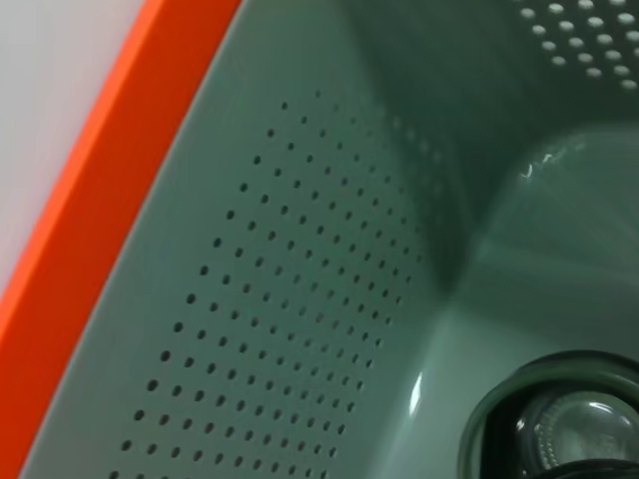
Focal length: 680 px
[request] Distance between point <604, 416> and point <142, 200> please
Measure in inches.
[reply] 7.1 in.
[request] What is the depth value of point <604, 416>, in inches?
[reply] 9.9 in.
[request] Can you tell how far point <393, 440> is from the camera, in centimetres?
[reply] 31.2 cm.
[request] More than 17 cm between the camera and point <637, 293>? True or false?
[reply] True.
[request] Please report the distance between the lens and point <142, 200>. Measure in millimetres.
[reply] 201 mm.
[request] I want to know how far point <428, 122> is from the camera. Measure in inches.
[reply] 10.7 in.
